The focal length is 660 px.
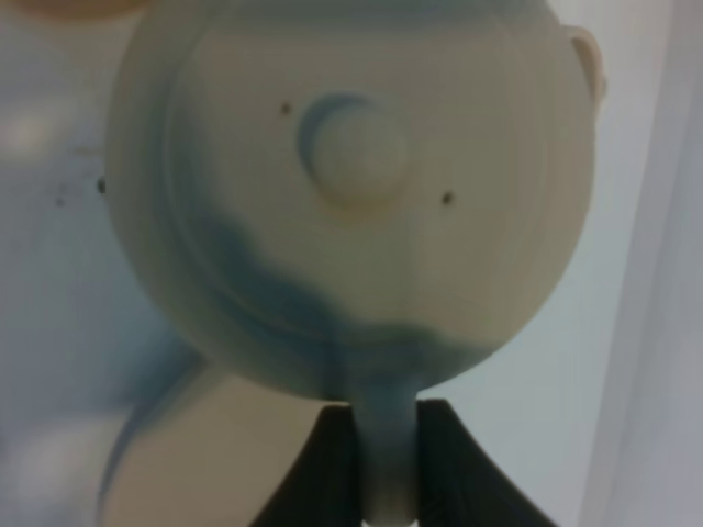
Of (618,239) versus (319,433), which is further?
(618,239)

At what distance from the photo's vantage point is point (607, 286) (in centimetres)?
44.1

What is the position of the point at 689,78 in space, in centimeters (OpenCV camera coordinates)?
(22.4, -12.5, 44.0)

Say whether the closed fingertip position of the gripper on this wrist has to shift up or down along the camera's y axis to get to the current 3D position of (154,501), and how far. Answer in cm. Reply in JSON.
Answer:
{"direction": "down", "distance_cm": 3.9}

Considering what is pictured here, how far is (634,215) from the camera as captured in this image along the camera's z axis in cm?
43.9

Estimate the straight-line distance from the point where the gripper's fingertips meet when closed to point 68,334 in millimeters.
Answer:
88

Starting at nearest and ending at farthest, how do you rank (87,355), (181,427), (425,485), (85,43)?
(425,485)
(85,43)
(87,355)
(181,427)

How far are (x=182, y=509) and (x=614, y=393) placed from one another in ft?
1.318

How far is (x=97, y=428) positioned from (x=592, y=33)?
0.919 feet

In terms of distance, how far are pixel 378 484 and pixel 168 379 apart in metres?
0.105

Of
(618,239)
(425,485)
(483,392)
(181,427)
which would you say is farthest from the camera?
(618,239)

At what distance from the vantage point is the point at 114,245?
0.167 meters

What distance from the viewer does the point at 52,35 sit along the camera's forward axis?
5.53 inches

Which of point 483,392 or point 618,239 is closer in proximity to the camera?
point 483,392

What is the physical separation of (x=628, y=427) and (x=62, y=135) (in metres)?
0.504

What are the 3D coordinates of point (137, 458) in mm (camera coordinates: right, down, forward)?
(-60, 55, 191)

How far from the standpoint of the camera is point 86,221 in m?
0.160

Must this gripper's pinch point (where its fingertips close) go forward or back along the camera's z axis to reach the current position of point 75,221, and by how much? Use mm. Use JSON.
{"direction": "forward", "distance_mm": 38}

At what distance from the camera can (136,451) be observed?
190 mm

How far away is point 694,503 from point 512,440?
229 millimetres

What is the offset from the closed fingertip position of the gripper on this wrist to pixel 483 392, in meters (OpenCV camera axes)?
(0.066, 0.035, 0.230)

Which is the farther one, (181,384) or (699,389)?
(699,389)

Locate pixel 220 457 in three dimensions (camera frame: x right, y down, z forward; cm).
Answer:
(-4.1, 6.0, 21.1)

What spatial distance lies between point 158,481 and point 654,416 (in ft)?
1.440

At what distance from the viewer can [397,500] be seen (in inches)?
4.04

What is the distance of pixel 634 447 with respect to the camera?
0.535 m

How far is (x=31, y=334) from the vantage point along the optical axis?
0.158m
